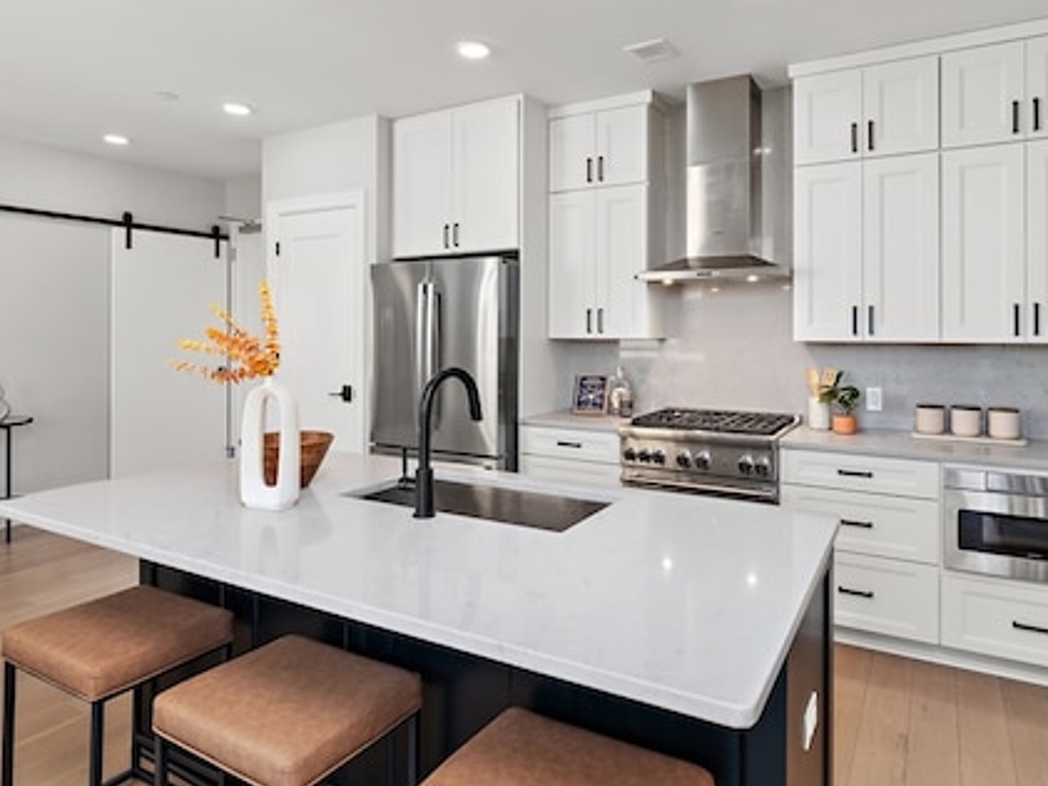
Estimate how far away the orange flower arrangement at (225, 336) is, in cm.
206.2
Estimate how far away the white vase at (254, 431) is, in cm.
198.8
